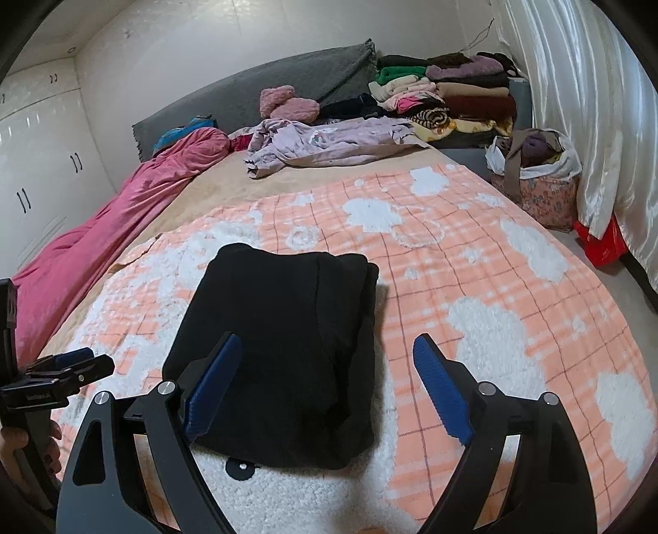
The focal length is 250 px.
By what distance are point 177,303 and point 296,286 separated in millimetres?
242

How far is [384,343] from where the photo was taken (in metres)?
0.233

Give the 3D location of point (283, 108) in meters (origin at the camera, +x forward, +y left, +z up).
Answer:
(1.399, 0.284, 1.067)

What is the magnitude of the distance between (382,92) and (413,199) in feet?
4.596

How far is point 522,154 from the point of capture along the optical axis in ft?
2.887

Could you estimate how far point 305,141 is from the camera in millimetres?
843

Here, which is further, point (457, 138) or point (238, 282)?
point (457, 138)

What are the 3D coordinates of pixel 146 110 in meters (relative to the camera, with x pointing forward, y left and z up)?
(1.559, 1.708, 1.510)

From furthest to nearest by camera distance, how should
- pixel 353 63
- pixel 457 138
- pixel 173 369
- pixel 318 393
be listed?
pixel 353 63, pixel 457 138, pixel 173 369, pixel 318 393

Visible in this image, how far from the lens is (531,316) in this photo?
20.0 cm

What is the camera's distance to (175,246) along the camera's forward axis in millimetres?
538

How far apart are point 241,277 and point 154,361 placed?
0.183 metres

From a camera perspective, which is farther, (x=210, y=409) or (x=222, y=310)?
(x=222, y=310)

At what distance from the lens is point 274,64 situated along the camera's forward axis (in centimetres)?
144.2

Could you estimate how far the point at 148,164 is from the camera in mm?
1220

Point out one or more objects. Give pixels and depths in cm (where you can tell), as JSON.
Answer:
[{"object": "white wardrobe doors", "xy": [37, 164]}, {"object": "smooth pink velvety bedcover", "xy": [123, 222], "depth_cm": 69.6}, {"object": "crumpled lilac cloth garment", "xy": [325, 142]}, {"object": "glossy white satin curtain", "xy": [583, 103]}]

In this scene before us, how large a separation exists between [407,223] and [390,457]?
332 millimetres

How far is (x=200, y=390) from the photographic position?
0.071 meters
